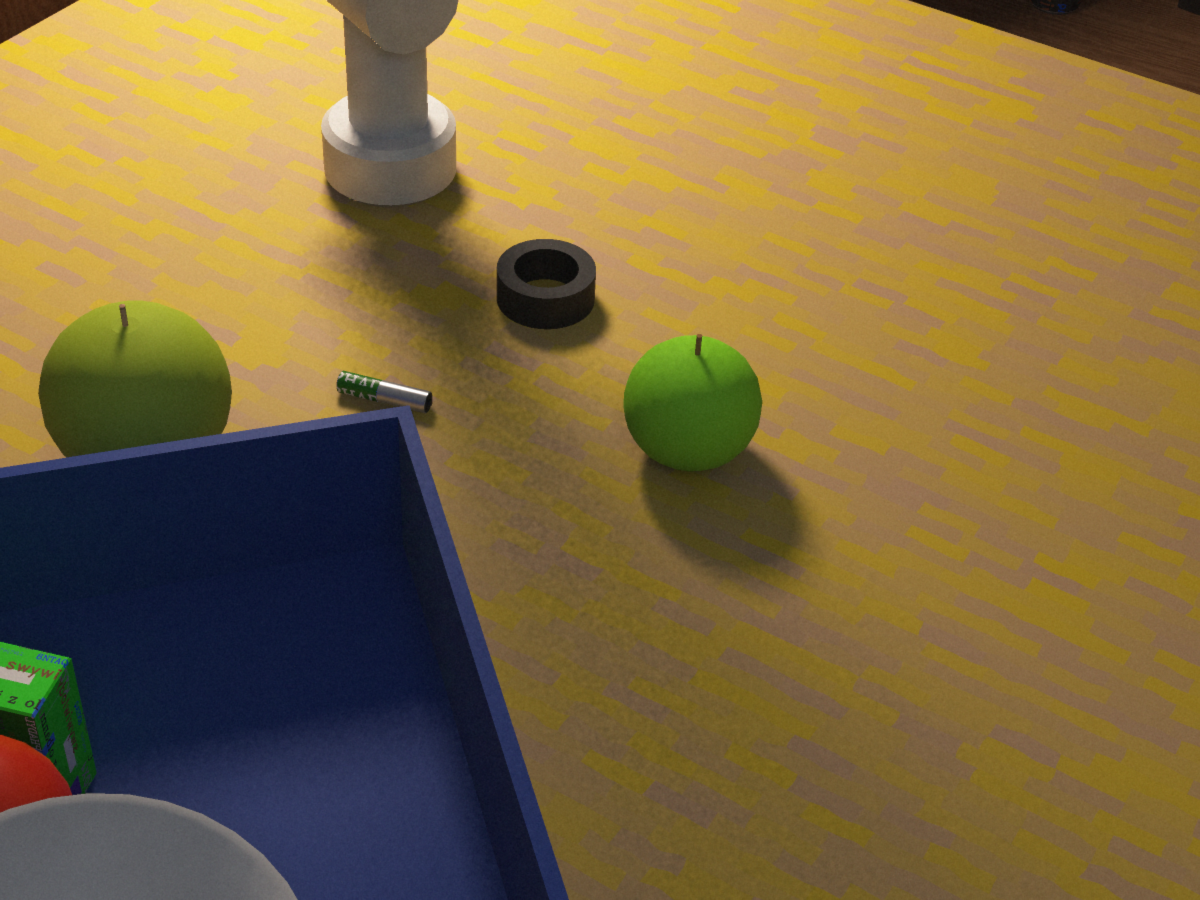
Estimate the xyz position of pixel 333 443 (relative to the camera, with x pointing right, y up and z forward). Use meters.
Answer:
(-0.107, 0.003, 0.746)

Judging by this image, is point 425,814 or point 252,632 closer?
point 425,814

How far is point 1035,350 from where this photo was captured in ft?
3.008

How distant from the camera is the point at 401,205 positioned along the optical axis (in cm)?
98.2

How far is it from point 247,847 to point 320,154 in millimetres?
511

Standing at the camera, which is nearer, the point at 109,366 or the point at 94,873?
the point at 94,873

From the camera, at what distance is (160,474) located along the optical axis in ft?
2.401

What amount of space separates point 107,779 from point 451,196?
40.7 centimetres

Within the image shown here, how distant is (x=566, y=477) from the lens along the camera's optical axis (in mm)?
835

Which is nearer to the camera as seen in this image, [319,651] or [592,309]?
[319,651]

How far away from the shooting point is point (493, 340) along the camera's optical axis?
0.905 metres

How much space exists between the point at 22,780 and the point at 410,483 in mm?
200

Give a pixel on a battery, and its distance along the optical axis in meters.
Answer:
(384, 391), 0.859 meters

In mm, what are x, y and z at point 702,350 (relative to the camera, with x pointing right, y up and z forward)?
(45, 43, 815)

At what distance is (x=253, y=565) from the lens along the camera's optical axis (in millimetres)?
779

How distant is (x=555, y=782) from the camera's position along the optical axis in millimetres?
708

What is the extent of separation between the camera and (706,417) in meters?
0.803

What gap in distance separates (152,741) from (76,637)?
0.065m
